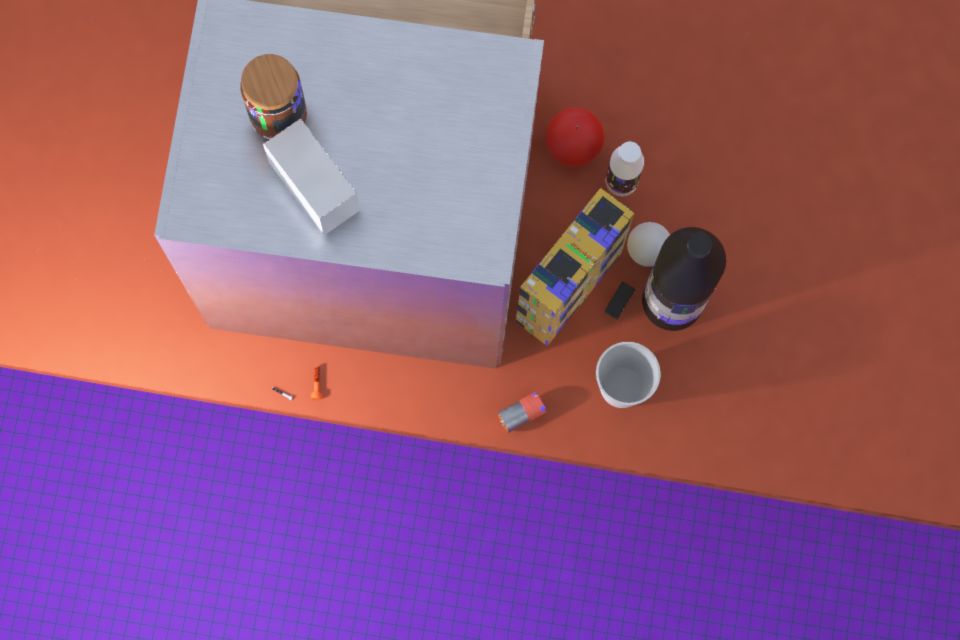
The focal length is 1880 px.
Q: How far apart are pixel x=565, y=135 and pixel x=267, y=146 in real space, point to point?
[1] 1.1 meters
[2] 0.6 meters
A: 2
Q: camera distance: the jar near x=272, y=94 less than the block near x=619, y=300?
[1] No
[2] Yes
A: 2
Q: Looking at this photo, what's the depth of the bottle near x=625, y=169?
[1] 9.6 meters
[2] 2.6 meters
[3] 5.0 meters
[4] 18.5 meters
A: 2
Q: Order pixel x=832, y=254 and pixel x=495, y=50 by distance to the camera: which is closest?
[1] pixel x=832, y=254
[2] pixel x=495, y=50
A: 2
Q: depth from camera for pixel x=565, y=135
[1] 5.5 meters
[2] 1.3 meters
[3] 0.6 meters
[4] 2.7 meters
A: 4
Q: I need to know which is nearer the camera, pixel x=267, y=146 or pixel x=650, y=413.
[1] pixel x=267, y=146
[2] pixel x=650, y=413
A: 1
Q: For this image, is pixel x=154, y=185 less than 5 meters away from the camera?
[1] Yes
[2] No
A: 1
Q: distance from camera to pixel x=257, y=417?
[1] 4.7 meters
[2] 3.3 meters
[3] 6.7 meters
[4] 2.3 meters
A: 2
